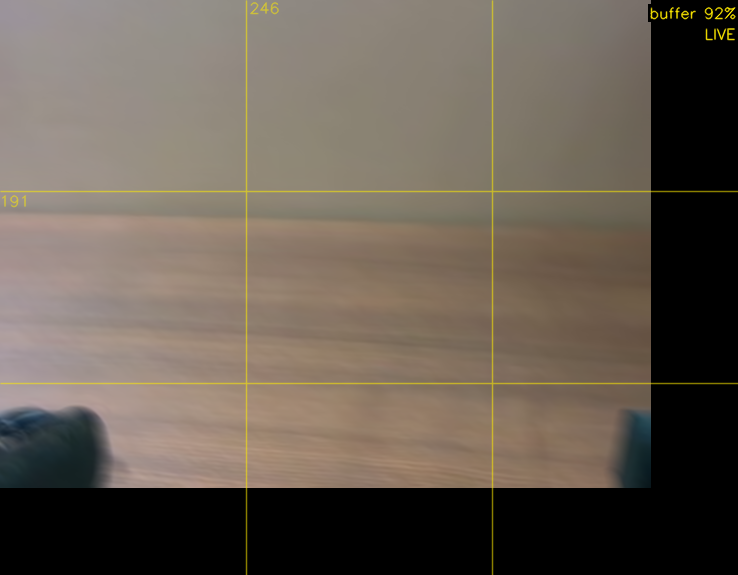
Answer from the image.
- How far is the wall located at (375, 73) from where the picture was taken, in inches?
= 22
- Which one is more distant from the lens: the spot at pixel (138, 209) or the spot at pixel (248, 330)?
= spot at pixel (138, 209)
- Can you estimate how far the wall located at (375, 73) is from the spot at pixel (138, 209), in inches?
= 13
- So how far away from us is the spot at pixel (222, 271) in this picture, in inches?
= 22
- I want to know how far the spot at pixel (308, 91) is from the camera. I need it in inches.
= 23
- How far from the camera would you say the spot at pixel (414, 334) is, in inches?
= 17
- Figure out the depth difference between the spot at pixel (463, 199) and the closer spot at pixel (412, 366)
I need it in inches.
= 8
